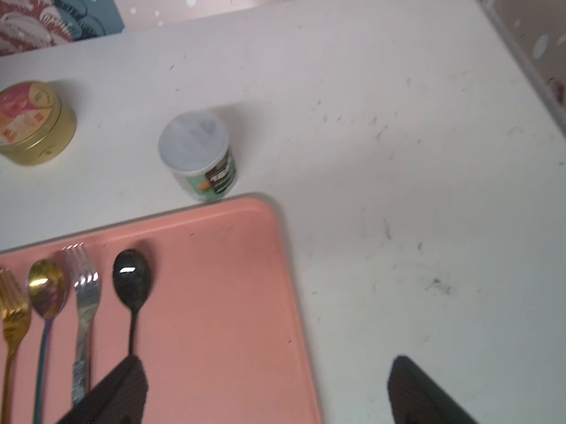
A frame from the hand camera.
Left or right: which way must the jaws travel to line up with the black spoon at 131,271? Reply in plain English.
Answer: To center on the black spoon at 131,271, the arm must translate left.
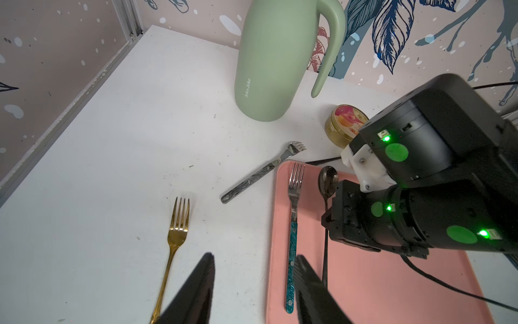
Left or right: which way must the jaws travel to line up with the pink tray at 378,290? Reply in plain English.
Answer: To center on the pink tray at 378,290, the arm must translate right.
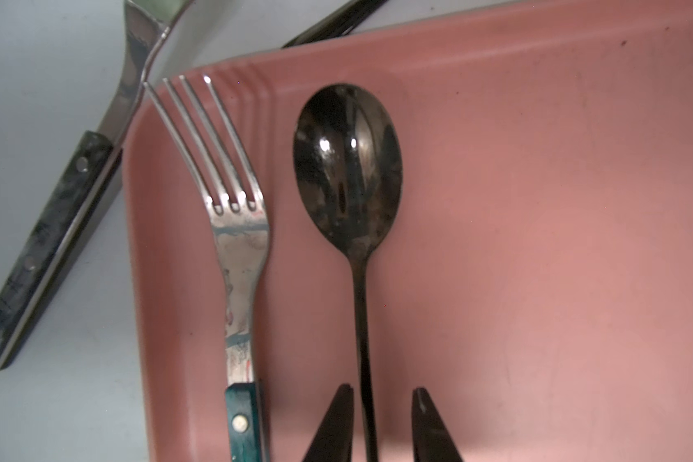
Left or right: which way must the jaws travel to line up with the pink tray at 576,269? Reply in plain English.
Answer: To center on the pink tray at 576,269, the arm must translate right.
